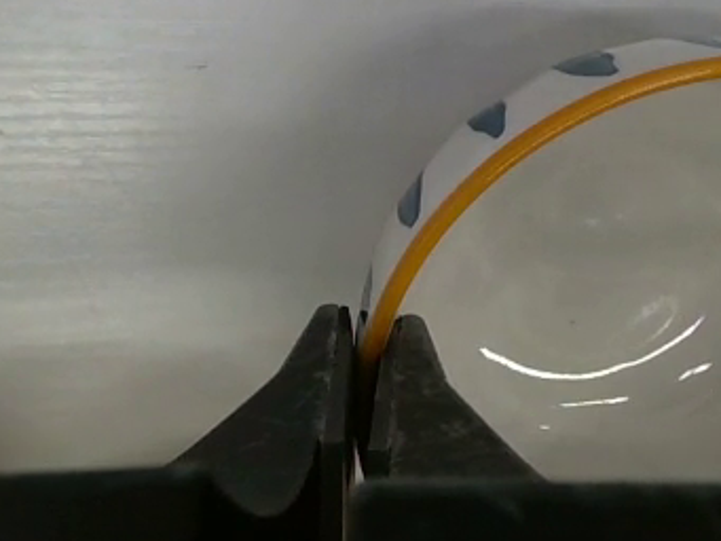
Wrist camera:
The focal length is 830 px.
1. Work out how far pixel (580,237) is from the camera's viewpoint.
about 16.4 centimeters
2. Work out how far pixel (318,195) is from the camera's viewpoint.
about 16.7 centimeters
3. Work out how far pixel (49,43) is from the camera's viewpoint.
about 14.8 centimeters
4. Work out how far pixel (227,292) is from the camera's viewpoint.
about 17.6 centimeters
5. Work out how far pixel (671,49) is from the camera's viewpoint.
about 11.8 centimeters
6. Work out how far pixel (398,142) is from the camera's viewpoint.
about 16.3 centimeters
